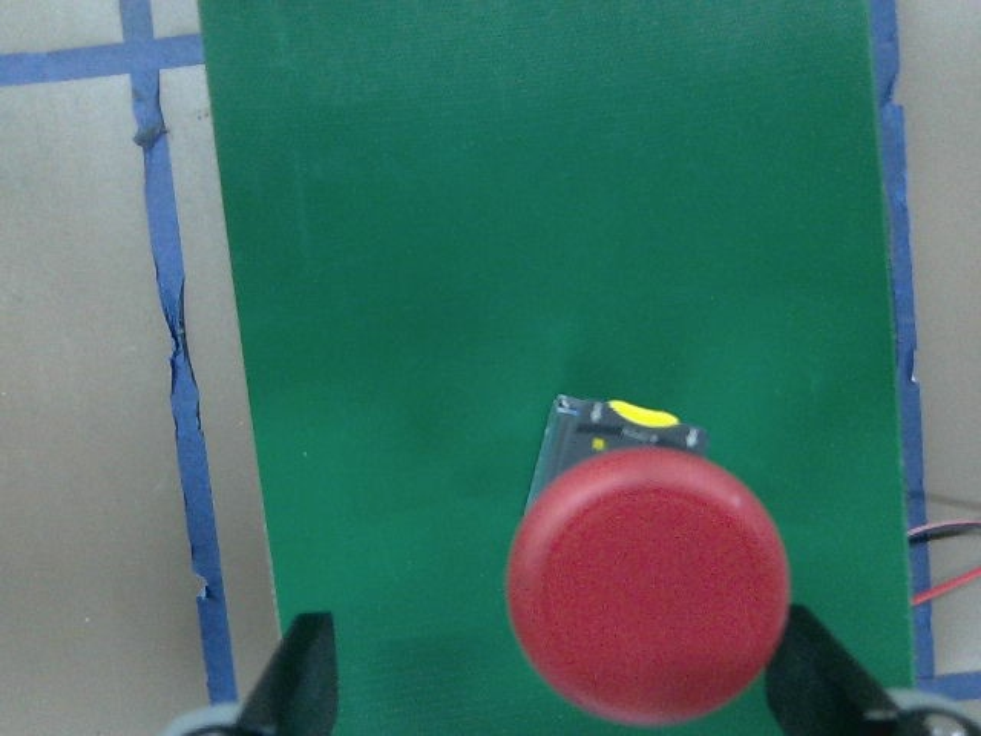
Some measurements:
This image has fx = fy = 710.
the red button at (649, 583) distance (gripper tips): 4.4 centimetres.
